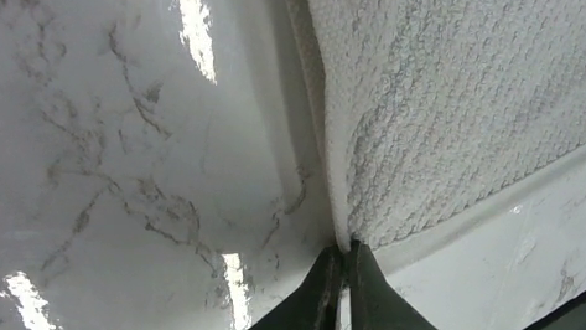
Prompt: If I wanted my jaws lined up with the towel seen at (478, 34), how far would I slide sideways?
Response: right: 3.8 centimetres

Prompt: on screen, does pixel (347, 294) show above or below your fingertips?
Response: below

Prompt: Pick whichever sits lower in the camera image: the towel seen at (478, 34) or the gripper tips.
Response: the gripper tips

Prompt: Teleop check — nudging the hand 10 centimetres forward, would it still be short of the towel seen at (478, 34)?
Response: no

